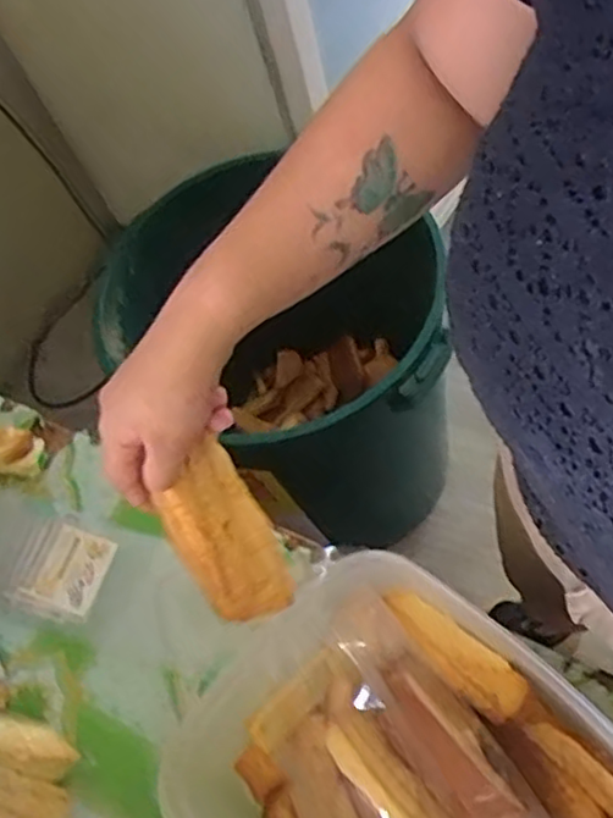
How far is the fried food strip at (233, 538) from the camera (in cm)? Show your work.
Edges: (189, 457), (284, 608)
Actual size ≈ 11.0 cm
Size in the image = √((284 − 189)² + (608 − 457)²) = 178 px
Focal length ≈ 780 px
Distance from the camera = focal length × actual size / size in the image = 780 × 11.0 / 178 = 48.2 cm
